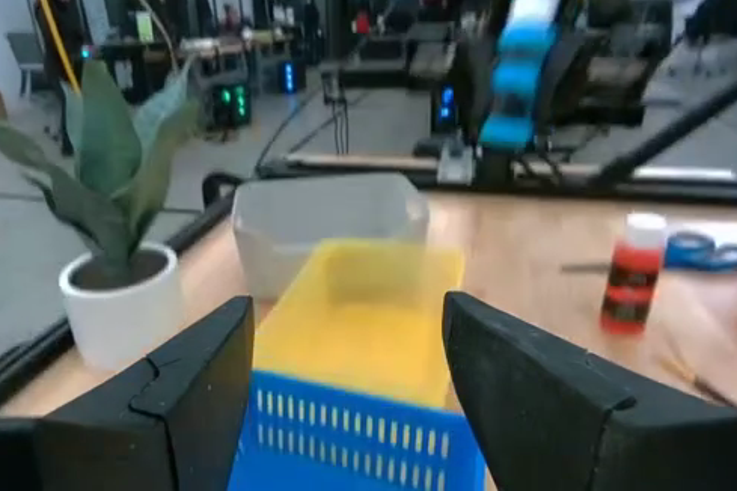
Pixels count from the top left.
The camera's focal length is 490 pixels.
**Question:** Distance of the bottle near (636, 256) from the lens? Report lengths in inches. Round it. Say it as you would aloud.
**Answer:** fifteen inches

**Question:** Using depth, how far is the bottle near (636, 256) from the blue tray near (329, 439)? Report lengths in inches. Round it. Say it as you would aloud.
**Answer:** eleven inches

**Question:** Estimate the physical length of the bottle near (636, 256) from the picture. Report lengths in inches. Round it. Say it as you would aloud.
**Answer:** four inches

